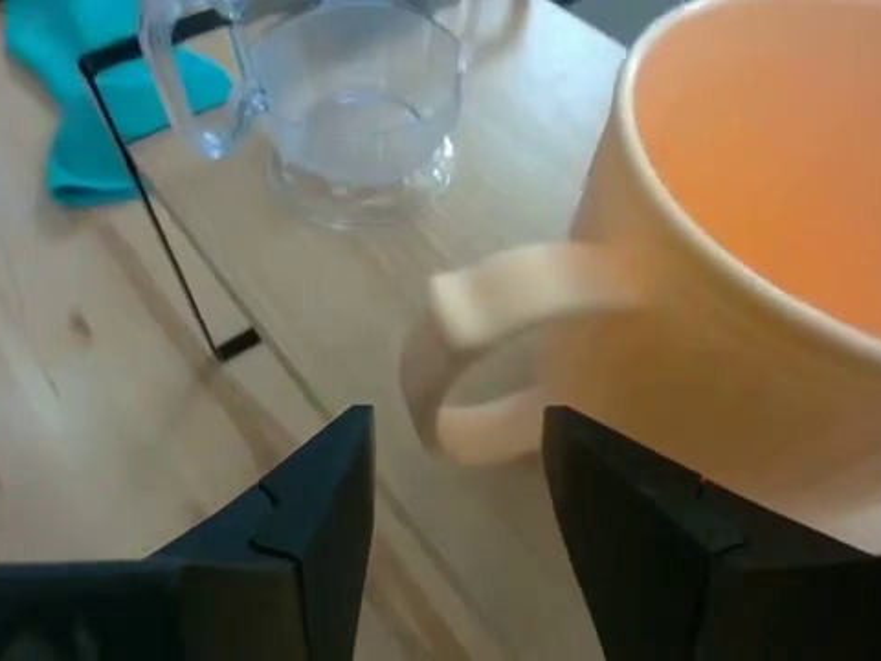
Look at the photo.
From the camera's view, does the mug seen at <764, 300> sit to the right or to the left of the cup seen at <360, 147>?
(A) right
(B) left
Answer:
(A)
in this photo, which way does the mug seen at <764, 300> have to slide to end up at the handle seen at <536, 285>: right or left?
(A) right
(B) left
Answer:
(B)
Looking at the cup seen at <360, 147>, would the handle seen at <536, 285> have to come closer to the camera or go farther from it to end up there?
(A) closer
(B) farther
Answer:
(B)
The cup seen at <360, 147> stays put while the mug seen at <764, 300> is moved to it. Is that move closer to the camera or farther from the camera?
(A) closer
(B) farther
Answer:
(B)
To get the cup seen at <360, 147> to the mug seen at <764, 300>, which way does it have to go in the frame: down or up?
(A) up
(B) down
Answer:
(B)
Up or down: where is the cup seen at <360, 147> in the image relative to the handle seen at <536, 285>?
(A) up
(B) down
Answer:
(A)
